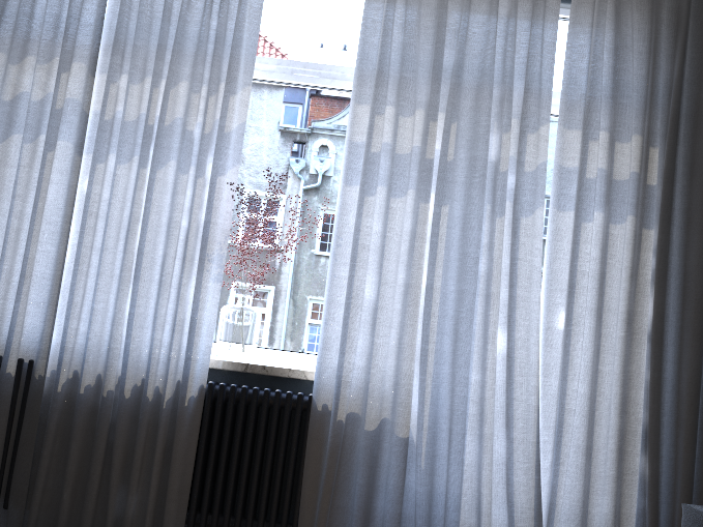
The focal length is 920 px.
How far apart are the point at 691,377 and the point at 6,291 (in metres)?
2.82

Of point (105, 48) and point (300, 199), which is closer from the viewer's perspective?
point (105, 48)

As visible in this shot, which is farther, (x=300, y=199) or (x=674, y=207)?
(x=300, y=199)

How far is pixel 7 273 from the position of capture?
12.6 ft

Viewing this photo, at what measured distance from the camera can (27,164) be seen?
3.88 metres

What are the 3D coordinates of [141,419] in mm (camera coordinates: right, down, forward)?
(-838, 622, 3693)

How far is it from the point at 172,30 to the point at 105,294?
45.9 inches

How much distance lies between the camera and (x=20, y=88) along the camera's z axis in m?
3.94

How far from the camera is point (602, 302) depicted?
12.3 feet

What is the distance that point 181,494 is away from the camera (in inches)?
146

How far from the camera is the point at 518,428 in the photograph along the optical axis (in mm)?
3648

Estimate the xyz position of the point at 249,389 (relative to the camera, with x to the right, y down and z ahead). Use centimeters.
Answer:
(-42, 52, 382)

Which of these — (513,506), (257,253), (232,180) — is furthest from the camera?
(257,253)

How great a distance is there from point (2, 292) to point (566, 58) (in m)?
2.57

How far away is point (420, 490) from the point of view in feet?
11.9

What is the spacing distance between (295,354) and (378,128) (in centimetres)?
108

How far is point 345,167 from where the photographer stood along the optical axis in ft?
12.7

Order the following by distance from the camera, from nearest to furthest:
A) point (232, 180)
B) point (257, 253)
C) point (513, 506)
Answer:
point (513, 506), point (232, 180), point (257, 253)

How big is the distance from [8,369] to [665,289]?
268 centimetres

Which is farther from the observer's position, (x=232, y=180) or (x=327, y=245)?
(x=327, y=245)

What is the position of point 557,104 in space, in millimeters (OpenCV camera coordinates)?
(964, -746, 4263)

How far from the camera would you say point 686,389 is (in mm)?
3705

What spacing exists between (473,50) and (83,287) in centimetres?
192
